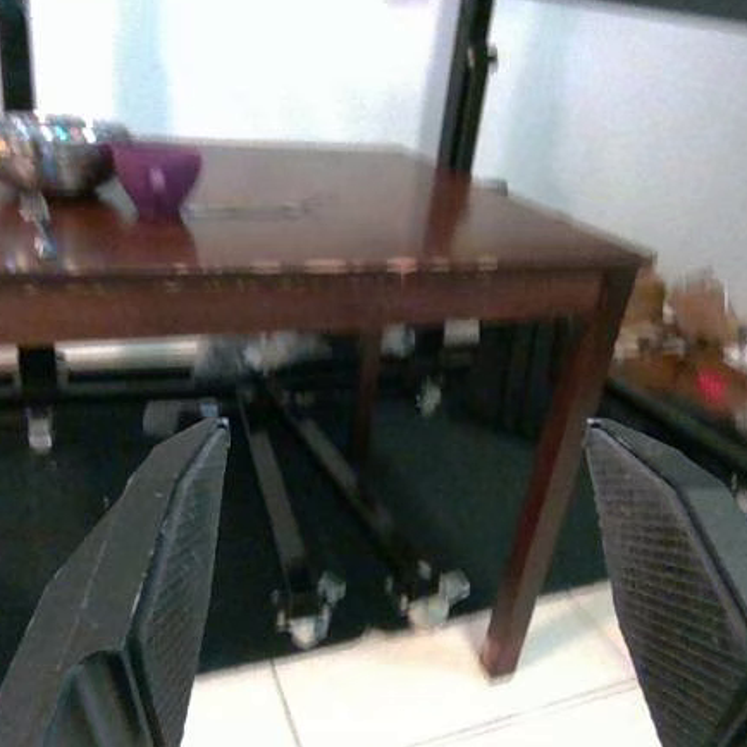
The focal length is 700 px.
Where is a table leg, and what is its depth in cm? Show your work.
Location: (579, 388)
Edges: (533, 465), (573, 476)
Span in pixels = √((573 - 533)² + (476 - 465)²) = 41 px
Actual span ≈ 4.6 cm
Depth = focal length · actual span / span in pixels = 700 · 4.6 / 41 = 78.5 cm
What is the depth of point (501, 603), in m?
0.92
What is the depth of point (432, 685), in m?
0.98
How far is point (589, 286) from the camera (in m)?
0.70
